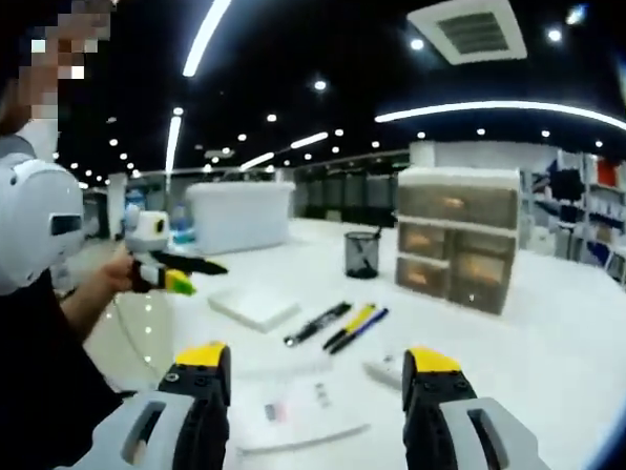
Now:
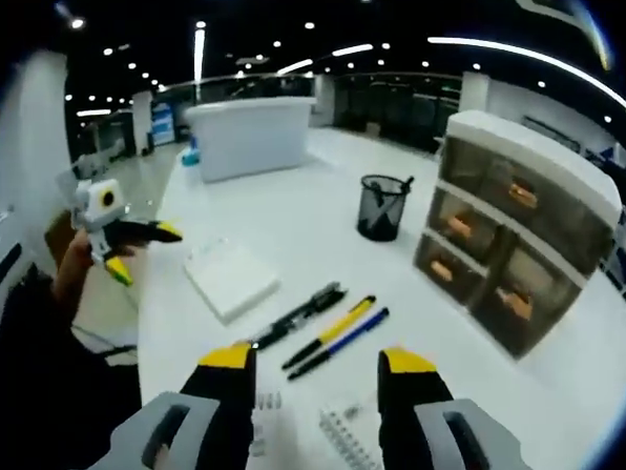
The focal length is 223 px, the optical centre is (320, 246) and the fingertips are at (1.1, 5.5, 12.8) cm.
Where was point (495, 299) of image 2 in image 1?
[460, 279]
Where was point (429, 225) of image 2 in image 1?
[399, 250]
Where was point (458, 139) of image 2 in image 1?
[407, 186]
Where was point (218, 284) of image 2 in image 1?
[250, 307]
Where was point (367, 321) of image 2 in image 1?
[374, 316]
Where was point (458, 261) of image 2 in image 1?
[426, 265]
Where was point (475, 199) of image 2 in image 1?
[426, 219]
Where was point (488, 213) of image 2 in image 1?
[437, 225]
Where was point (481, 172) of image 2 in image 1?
[427, 201]
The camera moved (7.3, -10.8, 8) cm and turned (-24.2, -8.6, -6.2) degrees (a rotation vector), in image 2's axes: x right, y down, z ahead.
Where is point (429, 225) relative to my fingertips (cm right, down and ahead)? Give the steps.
In image 1: (399, 250)
Lens distortion: small
Corrected for the turn = (399, 250) rotated by (24.2, 8.6, 6.2) degrees = (453, 160)
Parallax in y = 160 - 225 = -65 px
Pixels from centre = 160 - 246 = -86 px
Depth = (focal length × move down - pixels from centre × move ahead) / parallax = (223 × (-10.8) - (-86) × 8) / (-65) = (-2408.4 - (-688)) / (-65) = -1720.4 / (-65) = 26.5 cm
Right of the camera ≈ 14.2 cm
Down from the camera ≈ -2.7 cm
From the fingertips = (right, down, depth) - fingertips = (14.2, -2.7, 26.5) - (1.1, 5.5, 12.8) = (13.1, -8.2, 13.7) cm
Between the fingers? no
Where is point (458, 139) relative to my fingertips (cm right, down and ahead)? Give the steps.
In image 1: (407, 186)
Lens distortion: too large to triangulate
Depth by eye ≈ 19.2 cm
Right of the camera ≈ 15.4 cm
Down from the camera ≈ -11.9 cm
From the fingertips = (right, down, depth) - fingertips = (15.4, -11.9, 19.2) - (1.1, 5.5, 12.8) = (14.3, -17.4, 6.4) cm
Between the fingers? no
